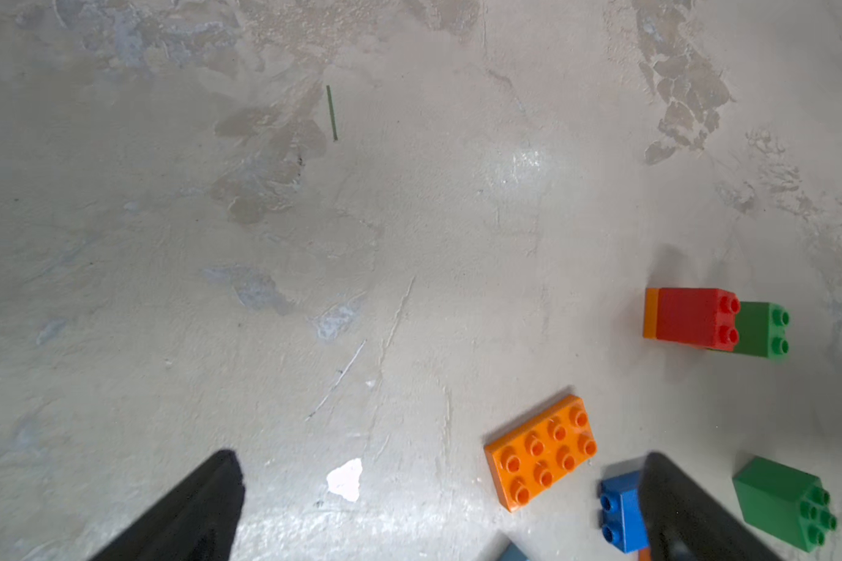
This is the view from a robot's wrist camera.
### lateral delta fingertips to the orange lego brick seen at (546, 447)
In inches, please. Round it.
Right: 2 inches

### What lateral correction lines the TCP up with the narrow green brick seen at (762, 320) in inches? Round it.
Right: 7 inches

### Would the hand remain short of the orange lego brick seen at (546, 447) following a 6 inches forward move along its axis?
Nope

### How much does the wrist need to advance for the fingertips to be even with the narrow green brick seen at (762, 320) in inches? Round it.
5 inches

